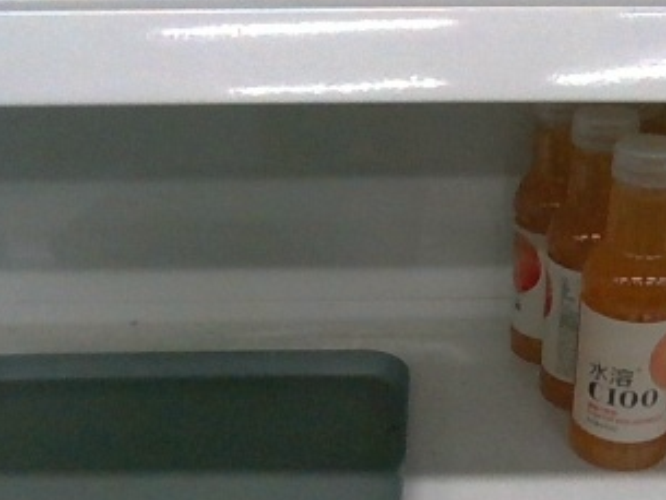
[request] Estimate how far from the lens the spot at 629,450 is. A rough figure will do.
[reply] 49 centimeters.
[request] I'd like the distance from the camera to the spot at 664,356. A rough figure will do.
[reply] 47 centimeters.
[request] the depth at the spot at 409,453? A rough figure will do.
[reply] 54 centimeters.
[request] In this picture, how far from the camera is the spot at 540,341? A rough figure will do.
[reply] 60 centimeters.
